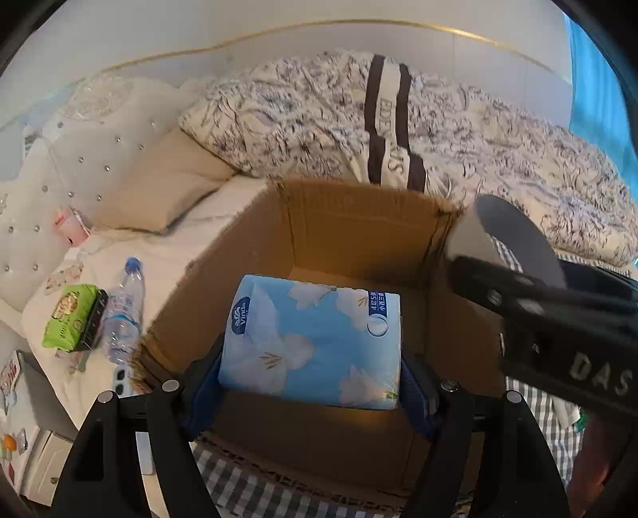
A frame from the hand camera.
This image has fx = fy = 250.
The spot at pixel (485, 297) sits 80 mm from the camera.
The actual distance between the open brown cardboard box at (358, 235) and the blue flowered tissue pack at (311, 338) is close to 225 mm.
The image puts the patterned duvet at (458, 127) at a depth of 526 mm.
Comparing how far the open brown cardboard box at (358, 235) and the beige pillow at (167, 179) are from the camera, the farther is the beige pillow.
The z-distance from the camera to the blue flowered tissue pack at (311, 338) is 93 mm.
